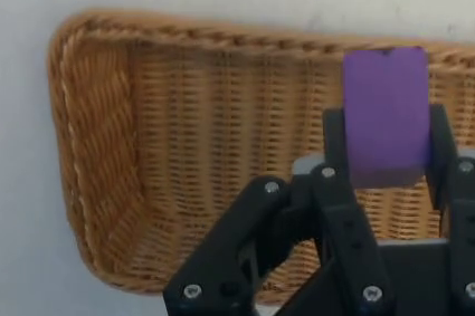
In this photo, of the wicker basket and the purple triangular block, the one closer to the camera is the purple triangular block.
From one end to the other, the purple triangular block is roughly 0.04 m.
